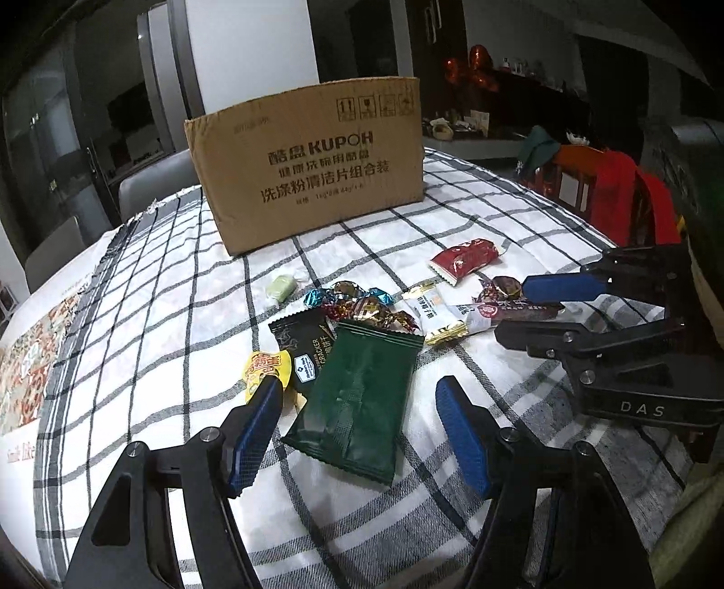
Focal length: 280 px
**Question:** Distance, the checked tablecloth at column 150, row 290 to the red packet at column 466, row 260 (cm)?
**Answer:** About 33.4 cm.

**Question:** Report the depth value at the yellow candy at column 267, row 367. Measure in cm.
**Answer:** The yellow candy at column 267, row 367 sits about 15.1 cm away.

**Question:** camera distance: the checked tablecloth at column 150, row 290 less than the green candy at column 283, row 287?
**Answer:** no

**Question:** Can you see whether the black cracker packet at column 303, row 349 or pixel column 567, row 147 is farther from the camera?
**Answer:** Pixel column 567, row 147 is further.

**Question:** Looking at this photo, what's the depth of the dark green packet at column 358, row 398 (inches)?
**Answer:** Looks like 5.1 in.

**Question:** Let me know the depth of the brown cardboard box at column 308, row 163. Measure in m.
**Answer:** Depth: 0.234 m.

